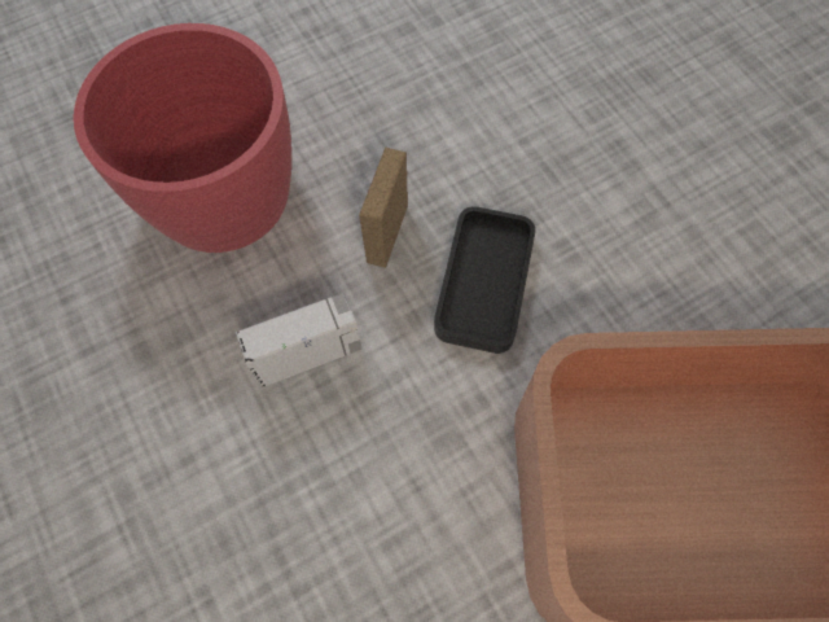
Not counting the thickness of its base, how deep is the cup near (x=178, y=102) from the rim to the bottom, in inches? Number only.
3.0
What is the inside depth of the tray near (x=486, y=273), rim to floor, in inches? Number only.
0.3
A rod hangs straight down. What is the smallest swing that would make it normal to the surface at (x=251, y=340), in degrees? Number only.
0
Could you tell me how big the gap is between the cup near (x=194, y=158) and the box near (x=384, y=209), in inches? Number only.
1.8
